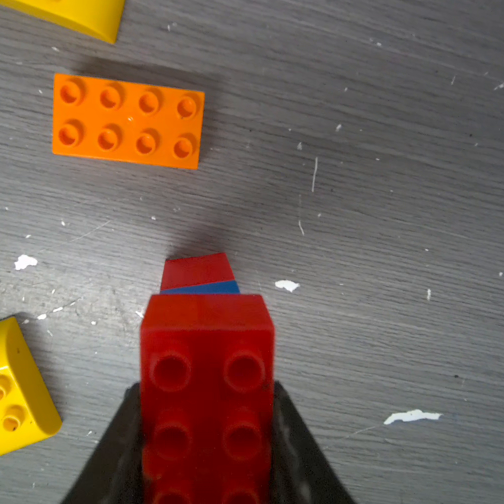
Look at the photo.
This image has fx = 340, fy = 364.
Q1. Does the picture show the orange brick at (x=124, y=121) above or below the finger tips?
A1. above

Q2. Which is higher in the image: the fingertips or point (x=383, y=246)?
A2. point (x=383, y=246)

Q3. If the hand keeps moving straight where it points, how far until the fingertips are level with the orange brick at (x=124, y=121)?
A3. 7.7 cm

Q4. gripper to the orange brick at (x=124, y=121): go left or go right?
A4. left

